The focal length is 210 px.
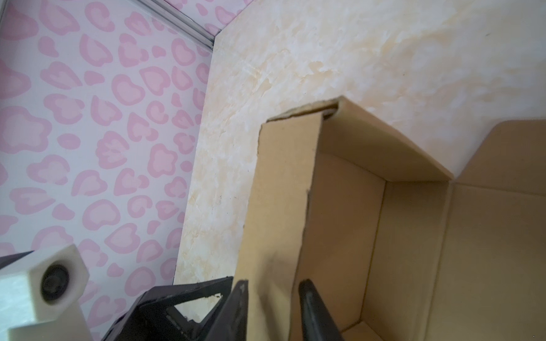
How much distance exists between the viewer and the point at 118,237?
52.5 centimetres

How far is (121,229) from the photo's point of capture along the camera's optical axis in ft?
1.738

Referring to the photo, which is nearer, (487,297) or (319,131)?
(319,131)

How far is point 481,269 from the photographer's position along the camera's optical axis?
0.141 metres

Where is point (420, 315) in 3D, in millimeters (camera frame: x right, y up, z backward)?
(115, -105, -159)

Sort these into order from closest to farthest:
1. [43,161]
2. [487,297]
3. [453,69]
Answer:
[487,297]
[453,69]
[43,161]

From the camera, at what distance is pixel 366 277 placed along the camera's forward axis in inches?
7.62

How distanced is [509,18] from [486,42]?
18 millimetres

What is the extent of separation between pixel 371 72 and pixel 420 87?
0.056 metres

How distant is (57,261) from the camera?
0.386ft

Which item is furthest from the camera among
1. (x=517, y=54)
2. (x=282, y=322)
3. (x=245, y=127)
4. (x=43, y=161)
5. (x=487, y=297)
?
(x=43, y=161)

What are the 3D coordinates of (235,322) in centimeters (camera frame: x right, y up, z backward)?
(-1.2, -4.7, -6.8)

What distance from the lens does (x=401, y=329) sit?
166 millimetres

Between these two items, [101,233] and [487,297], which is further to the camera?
[101,233]

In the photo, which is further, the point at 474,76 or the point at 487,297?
the point at 474,76

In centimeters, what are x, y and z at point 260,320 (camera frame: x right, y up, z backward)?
(-0.6, -6.5, -9.5)

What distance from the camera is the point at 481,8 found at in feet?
0.588

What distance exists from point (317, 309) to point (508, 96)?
20.8cm

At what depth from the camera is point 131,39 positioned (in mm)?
538

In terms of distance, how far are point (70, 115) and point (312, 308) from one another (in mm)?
630

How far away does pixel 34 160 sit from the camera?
1.402ft

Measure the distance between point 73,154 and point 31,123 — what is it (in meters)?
0.085

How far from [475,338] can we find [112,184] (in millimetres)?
661
